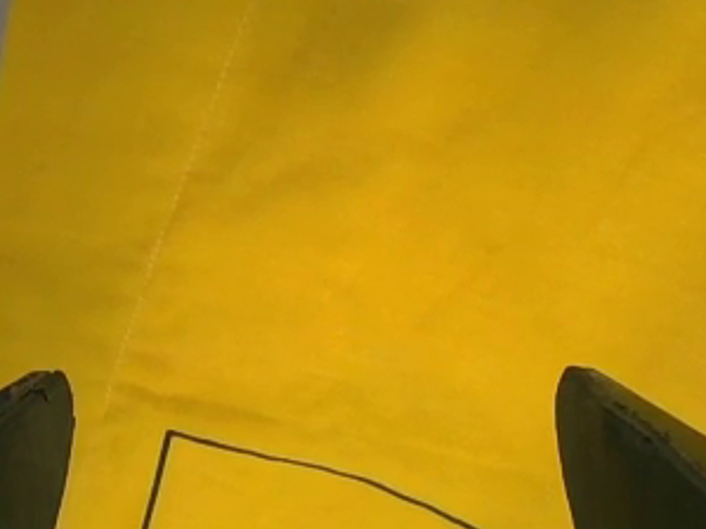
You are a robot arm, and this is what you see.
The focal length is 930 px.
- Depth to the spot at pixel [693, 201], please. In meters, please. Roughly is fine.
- Around 0.22 m.
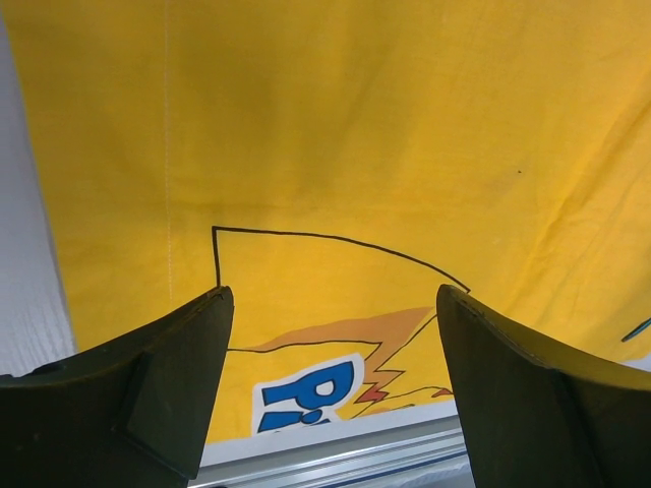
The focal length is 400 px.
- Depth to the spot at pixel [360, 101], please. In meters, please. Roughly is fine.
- Around 0.16 m.
